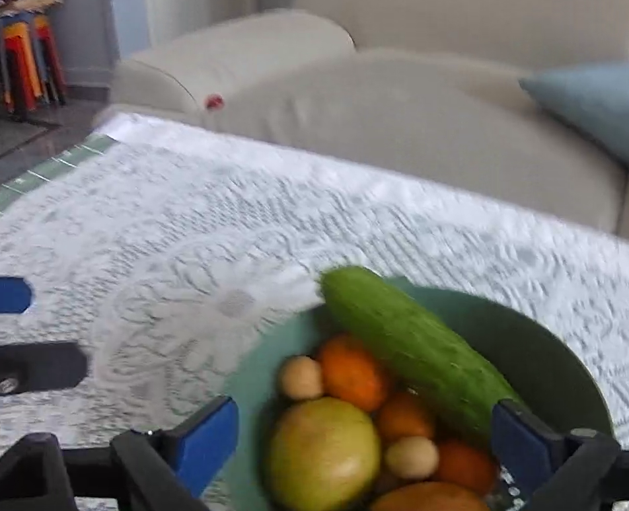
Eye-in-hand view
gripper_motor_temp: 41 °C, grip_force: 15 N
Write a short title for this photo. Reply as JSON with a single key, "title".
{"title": "Reaching Toward the Produce"}
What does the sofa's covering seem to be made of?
It looks like a soft upholstery material, either fabric or leather.
Which is the more distant of the point at (x=148, y=9) and the yellow-green apple at (x=324, y=455)?
The point at (x=148, y=9)
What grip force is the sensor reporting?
The reported grip force is 15 N.
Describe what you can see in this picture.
A green bowl holding a cucumber and several round fruits sits on a table covered with a white lace cloth, with blue-padded gripper fingers at the lower edge. Behind the table is a beige sofa with a blue-grey cushion. Some red and orange stools stand in the far left corner.
